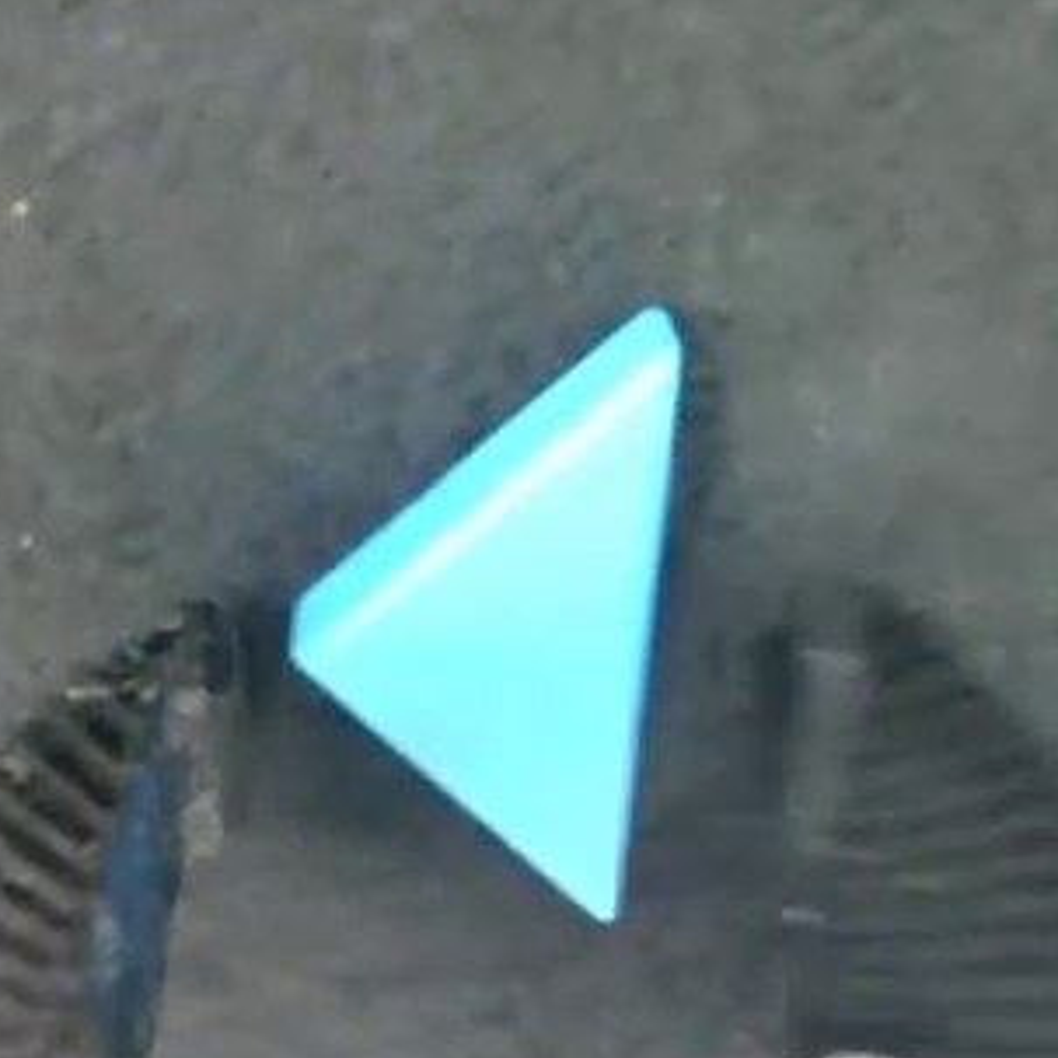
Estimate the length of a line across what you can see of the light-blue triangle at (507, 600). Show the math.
Actual size ≈ 2.5 cm
Edges: (319, 576), (655, 619)
Size in pixels = sqrt((655 - 319)^2 + (619 - 576)^2) = 339 px
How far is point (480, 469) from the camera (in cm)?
10.9
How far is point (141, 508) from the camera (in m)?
0.115
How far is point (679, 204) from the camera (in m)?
0.104
